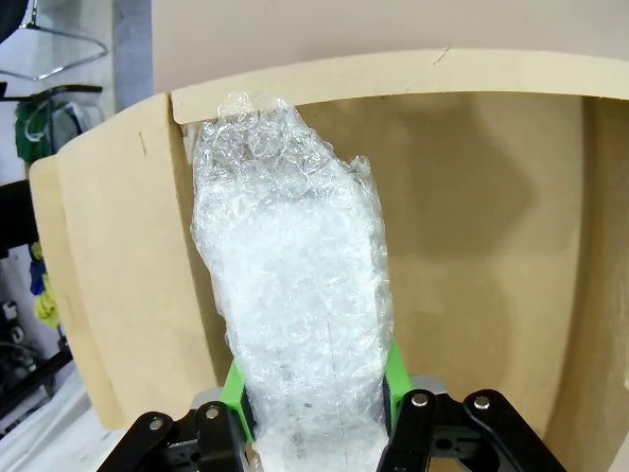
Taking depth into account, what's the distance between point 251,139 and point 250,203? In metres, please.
0.019 metres
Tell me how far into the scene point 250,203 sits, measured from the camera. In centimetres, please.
10.5 centimetres
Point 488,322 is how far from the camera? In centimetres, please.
20.5 centimetres
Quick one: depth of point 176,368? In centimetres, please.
16.6 centimetres
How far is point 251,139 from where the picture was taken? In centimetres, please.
10.7 centimetres
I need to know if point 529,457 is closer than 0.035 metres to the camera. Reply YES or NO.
NO
